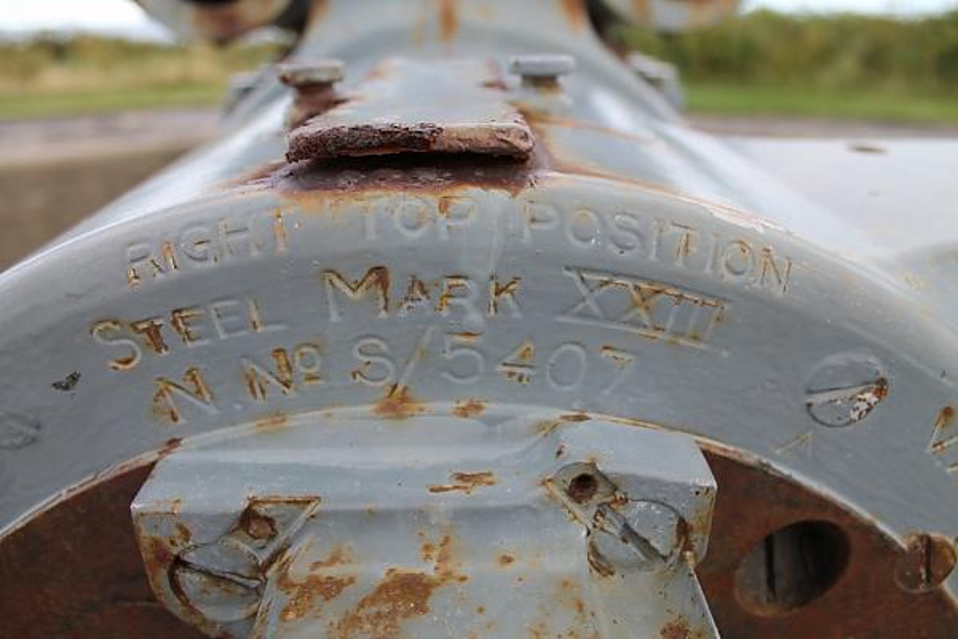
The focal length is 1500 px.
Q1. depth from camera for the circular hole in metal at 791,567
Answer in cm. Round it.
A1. 48

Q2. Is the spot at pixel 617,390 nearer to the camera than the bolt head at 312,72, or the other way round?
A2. spot at pixel 617,390

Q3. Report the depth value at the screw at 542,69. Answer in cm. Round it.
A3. 50

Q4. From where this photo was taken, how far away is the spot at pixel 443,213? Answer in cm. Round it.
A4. 41

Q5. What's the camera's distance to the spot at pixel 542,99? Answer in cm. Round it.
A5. 51

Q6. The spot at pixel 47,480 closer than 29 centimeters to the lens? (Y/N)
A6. N

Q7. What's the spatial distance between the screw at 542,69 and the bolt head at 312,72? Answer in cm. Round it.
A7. 8

